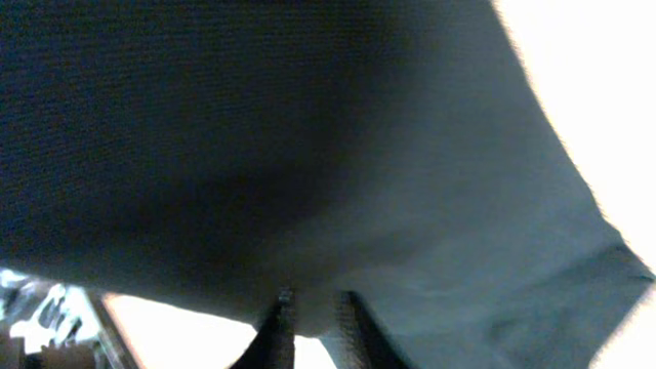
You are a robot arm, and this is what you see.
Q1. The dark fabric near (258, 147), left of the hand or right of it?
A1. left

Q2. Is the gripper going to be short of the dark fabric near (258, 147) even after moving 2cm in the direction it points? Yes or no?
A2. yes

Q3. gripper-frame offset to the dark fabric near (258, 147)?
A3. 2.3cm left, 3.5cm up, 3.8cm forward

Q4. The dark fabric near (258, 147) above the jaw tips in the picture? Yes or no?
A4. yes

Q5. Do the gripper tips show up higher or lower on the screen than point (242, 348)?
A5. higher

